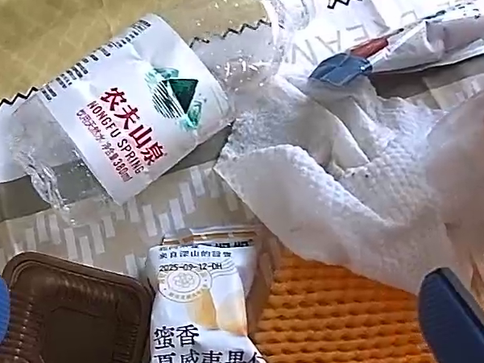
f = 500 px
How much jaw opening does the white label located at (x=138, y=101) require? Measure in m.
Roughly 0.07 m.
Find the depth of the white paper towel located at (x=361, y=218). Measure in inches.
I'd say 8 in.
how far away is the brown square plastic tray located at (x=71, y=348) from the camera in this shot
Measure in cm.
21 cm.
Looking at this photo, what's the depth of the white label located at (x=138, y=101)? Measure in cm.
Around 21 cm.
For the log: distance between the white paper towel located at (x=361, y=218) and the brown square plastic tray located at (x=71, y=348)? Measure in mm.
approx 147 mm
